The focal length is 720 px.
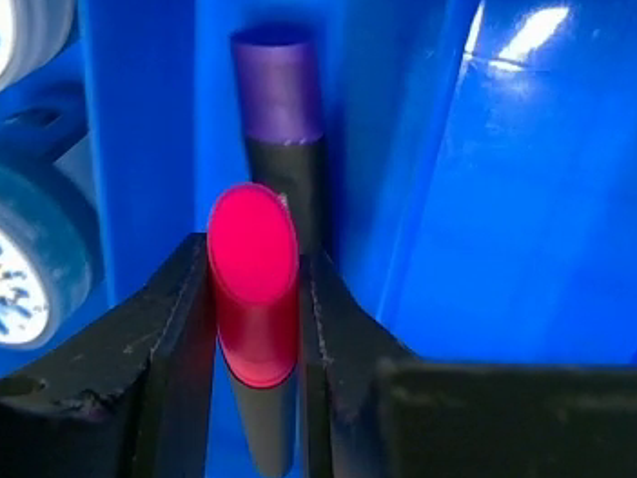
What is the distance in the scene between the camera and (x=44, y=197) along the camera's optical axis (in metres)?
0.212

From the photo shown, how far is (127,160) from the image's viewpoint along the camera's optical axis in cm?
20.2

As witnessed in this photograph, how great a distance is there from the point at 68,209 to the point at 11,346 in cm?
5.5

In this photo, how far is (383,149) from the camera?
0.739ft

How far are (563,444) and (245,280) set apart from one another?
93 millimetres

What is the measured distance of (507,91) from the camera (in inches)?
7.88

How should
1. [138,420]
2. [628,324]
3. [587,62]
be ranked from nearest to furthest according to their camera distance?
[138,420] < [587,62] < [628,324]

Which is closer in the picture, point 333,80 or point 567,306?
point 333,80

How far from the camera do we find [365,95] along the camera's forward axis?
0.216 metres

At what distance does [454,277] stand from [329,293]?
0.140 meters

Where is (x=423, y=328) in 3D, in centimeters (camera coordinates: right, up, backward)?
(3.8, -3.2, -26.7)

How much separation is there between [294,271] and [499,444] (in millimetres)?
94

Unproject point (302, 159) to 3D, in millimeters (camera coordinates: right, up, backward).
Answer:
(-5, 25, -220)

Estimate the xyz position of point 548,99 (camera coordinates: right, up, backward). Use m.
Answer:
(0.064, 0.039, -0.197)

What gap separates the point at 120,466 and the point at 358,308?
5.2cm

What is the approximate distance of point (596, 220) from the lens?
0.710 ft

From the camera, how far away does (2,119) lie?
0.794 ft

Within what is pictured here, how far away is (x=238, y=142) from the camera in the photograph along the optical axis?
0.243m

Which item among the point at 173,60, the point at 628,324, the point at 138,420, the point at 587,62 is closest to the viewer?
the point at 138,420

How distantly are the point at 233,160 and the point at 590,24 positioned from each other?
12.4 centimetres

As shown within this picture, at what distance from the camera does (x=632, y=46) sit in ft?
0.595

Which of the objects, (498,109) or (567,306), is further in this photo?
(567,306)

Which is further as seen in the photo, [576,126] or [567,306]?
[567,306]
